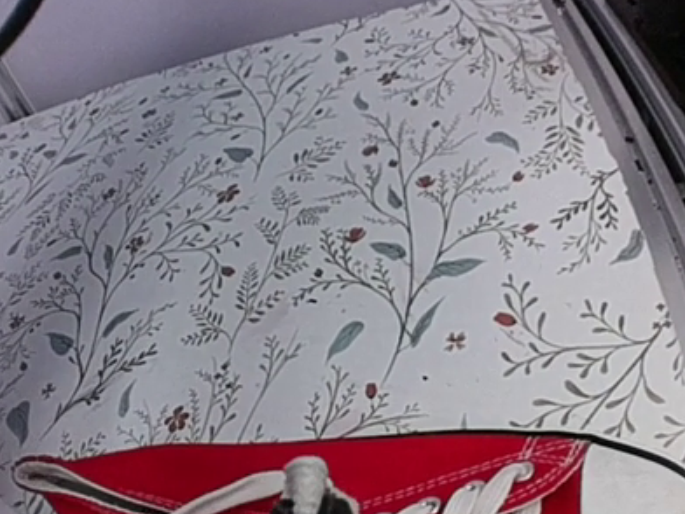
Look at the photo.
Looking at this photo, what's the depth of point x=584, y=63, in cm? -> The camera is 42.9cm from point x=584, y=63.
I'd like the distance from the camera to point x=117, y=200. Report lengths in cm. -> Around 45.8cm.
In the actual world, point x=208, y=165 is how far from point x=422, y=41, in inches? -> I'd say 8.4in.
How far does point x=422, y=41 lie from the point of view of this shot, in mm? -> Its depth is about 493mm.
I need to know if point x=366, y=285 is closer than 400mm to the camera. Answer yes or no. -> yes
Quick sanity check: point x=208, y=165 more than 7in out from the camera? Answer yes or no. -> yes
